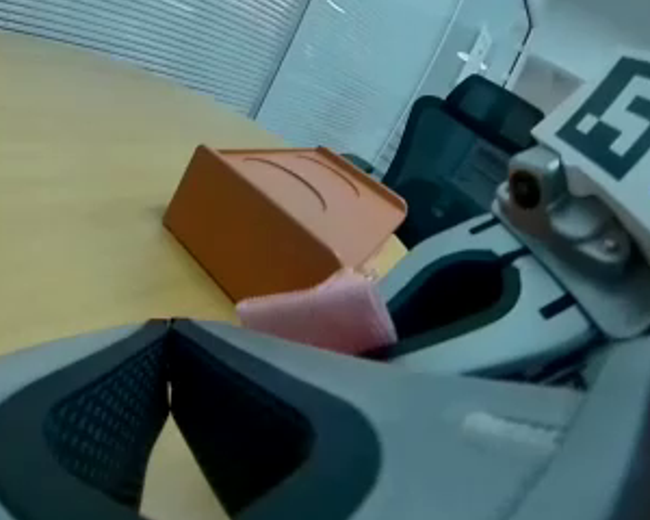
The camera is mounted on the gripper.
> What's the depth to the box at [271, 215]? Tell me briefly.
Looks like 21.8 centimeters.
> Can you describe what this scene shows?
An orange box sits on a light wooden table, with a pink cloth next to it held at the jaws of a second gripper. The camera's own gripper is in the foreground. Behind the table are an office chair and glass panels with blinds.
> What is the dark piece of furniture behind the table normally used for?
Sitting on
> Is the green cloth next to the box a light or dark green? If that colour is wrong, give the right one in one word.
Pink
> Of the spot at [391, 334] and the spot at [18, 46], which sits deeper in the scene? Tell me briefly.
Farther: the spot at [18, 46]
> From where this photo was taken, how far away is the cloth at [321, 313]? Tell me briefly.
The depth is 14.9 centimeters.
